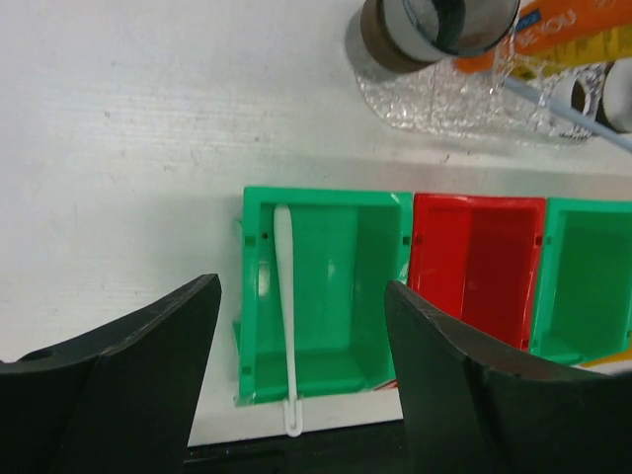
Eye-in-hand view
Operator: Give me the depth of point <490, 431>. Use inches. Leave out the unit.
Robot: 2
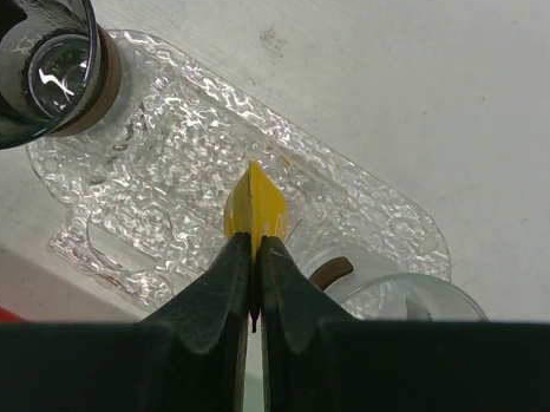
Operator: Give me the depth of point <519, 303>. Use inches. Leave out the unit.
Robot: 13
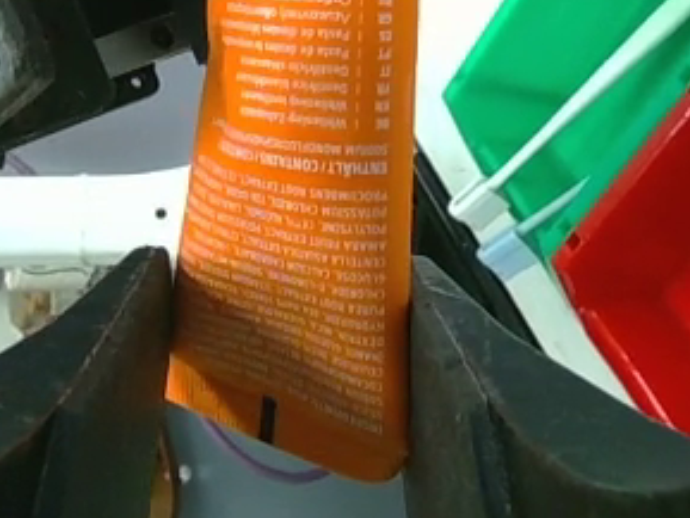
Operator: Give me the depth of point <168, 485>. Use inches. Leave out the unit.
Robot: 36
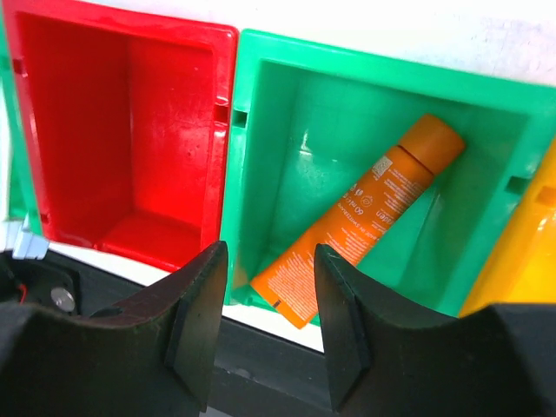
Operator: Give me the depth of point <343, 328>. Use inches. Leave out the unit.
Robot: 3
